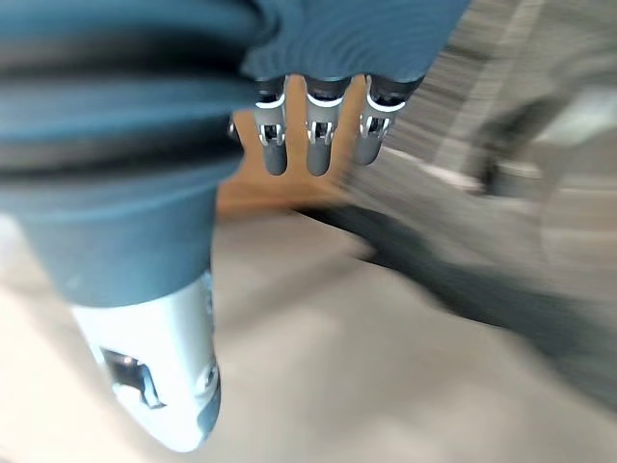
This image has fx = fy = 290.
From where the camera sits, does the point at <166, 384> lie nearer than the point at <339, 91>? Yes or no?
Yes.
From where the camera sits, does the point at <195, 57> lie nearer than the point at <182, 371>? Yes or no?
Yes.
What's the depth of the point at <285, 35> in this frame? (in mm) Tell me briefly.
Estimated at 57 millimetres.
So how far away from us is the point at <305, 70> in this picture? (in mm) Tell me briefly.
68 millimetres from the camera.
How far away does the point at <433, 43> sit from the point where this was shot? (in mm) Tell me briefly.
Looks like 67 millimetres.
